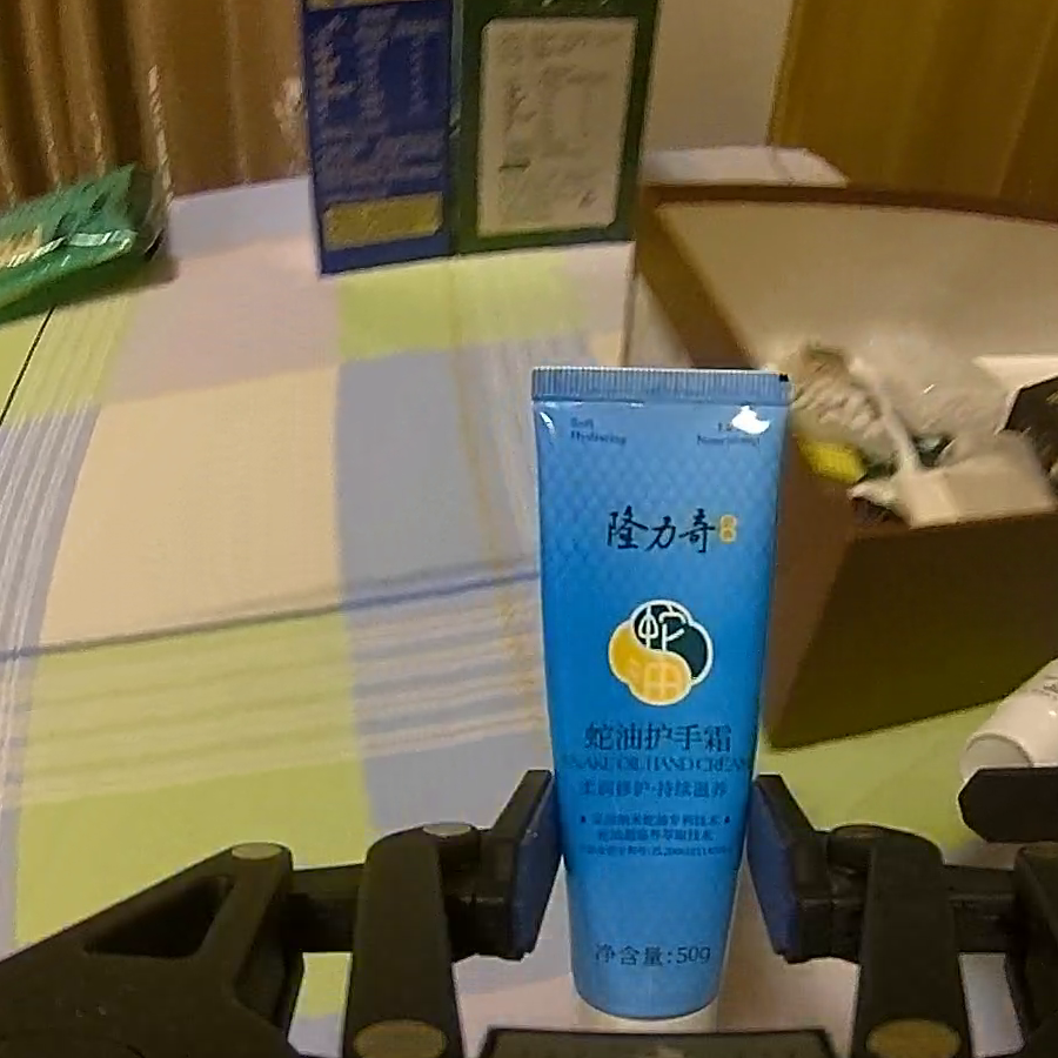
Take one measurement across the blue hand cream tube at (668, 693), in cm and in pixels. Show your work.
Physical size ≈ 3.2 cm
Opposite edges: (547, 693), (758, 693)
Size in the image = 758 − 547 = 211 px
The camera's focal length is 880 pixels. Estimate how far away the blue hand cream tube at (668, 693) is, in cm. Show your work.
Distance from the camera = focal length × physical size ÷ size in the image = 880 × 3.2 ÷ 211 = 13.3 cm
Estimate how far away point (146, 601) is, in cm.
34.0
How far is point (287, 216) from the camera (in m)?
0.569
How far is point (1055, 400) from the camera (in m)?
0.434
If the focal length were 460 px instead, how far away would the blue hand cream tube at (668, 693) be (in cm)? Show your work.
Distance from the camera = focal length × physical size ÷ size in the image = 460 × 3.2 ÷ 211 = 7.0 cm
